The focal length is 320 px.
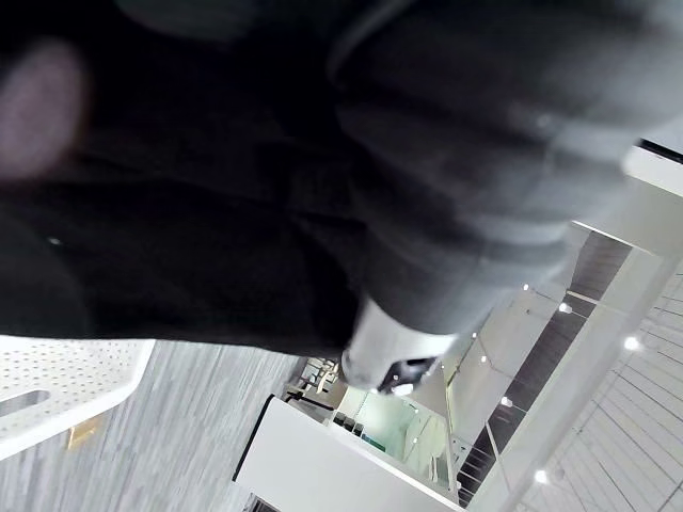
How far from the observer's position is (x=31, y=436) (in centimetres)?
29.7

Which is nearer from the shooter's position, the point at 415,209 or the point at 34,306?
the point at 415,209

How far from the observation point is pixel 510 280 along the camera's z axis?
0.068 metres

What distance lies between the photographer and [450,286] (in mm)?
68

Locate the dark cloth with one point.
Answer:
(159, 213)

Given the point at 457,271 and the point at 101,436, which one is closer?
the point at 457,271

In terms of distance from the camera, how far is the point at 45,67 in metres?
0.069

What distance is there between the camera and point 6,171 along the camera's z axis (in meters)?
0.068

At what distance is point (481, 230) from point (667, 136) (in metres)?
0.446

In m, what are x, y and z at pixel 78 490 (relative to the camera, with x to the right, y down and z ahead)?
(-1.061, 0.866, 1.246)

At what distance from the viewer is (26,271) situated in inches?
3.28

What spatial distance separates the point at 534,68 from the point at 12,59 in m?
0.104

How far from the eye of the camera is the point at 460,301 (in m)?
0.067

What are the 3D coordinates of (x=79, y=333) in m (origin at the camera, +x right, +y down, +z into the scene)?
(-0.079, 0.019, 0.095)

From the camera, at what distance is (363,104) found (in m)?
0.055

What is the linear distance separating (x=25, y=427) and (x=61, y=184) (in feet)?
1.204

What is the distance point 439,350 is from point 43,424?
0.410 metres
